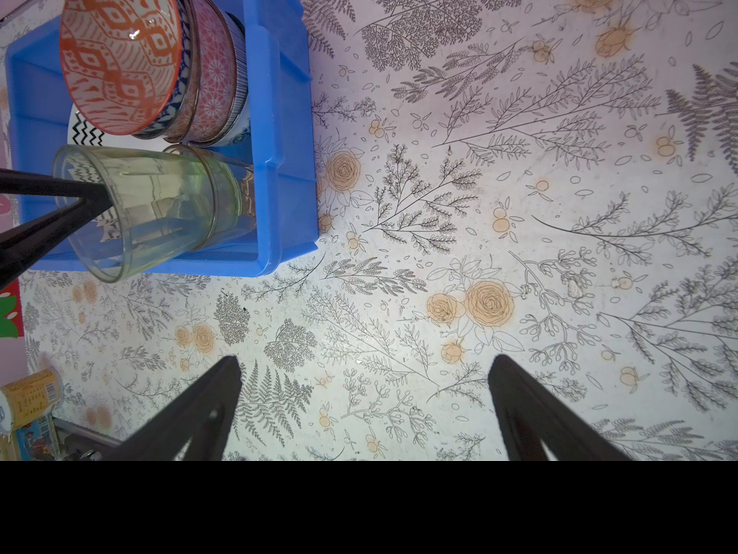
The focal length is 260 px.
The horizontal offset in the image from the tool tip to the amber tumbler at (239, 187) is 10.8 centimeters left.
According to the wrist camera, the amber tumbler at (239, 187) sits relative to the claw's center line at 1.2 centimeters up.
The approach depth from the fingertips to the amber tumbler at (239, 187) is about 15.8 centimeters.
